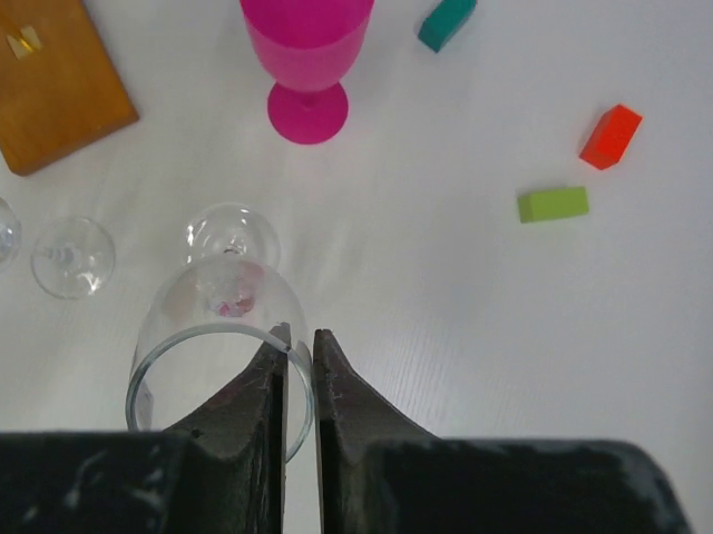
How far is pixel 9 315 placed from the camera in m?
0.400

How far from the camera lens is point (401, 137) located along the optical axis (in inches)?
17.83

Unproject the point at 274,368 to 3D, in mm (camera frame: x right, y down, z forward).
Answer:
(-18, 22, 105)

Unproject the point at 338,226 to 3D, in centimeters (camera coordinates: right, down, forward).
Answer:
(-1.8, -3.7, 43.8)

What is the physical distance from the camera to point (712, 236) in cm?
47.4

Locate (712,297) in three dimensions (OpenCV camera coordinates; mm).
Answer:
(326, 28, 467)

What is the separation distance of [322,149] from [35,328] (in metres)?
0.304

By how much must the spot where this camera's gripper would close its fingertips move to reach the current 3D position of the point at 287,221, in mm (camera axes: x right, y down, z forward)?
(-46, -62, 286)

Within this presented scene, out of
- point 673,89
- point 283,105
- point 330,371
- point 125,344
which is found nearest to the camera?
point 330,371

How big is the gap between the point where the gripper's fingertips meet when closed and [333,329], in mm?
283

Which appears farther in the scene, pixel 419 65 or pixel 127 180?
pixel 419 65

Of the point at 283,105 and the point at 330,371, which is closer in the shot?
the point at 330,371

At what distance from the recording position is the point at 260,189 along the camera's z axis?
1.424ft

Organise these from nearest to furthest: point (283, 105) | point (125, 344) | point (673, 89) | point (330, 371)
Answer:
point (330, 371)
point (125, 344)
point (283, 105)
point (673, 89)

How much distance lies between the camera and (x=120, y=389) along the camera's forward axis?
1.325ft

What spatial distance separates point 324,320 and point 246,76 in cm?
23.9

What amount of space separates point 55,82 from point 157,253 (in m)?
0.177

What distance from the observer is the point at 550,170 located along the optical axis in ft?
1.523

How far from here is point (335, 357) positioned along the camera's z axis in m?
0.114

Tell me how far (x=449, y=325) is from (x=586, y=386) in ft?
0.441

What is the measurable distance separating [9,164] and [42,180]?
2.9cm

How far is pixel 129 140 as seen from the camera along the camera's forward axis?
0.426 metres

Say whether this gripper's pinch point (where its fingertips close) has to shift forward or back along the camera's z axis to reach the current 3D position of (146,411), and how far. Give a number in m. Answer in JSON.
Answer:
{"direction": "back", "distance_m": 0.018}

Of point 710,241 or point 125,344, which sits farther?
point 710,241

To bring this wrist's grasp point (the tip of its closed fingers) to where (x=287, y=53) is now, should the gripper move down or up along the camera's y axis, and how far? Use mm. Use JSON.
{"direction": "up", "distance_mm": 149}

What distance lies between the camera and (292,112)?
441 mm

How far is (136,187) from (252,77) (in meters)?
0.148
